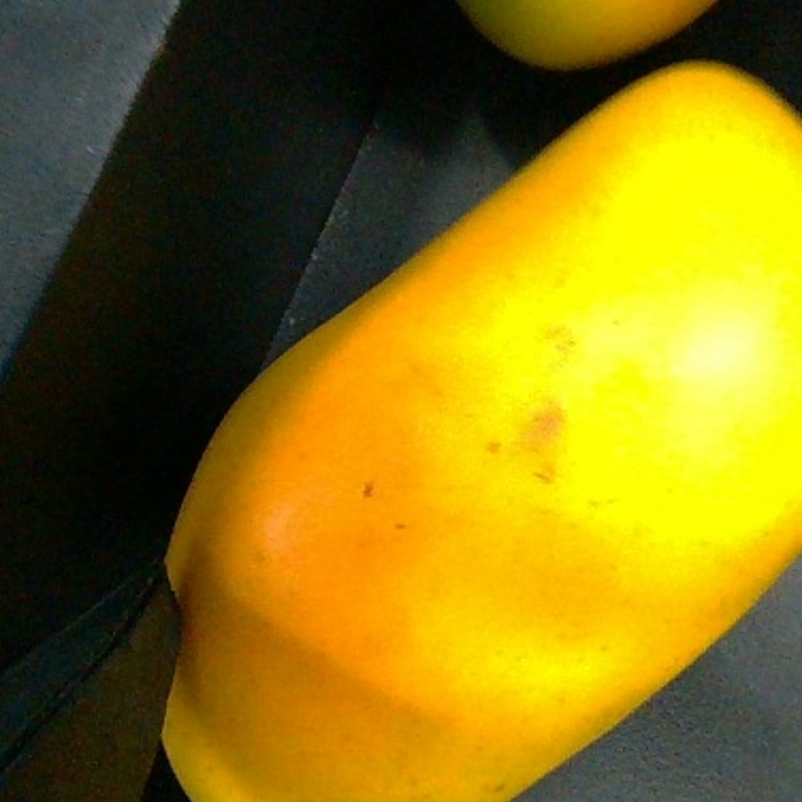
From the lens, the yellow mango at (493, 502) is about 0.083 m away.
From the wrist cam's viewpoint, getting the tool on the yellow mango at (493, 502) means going up.
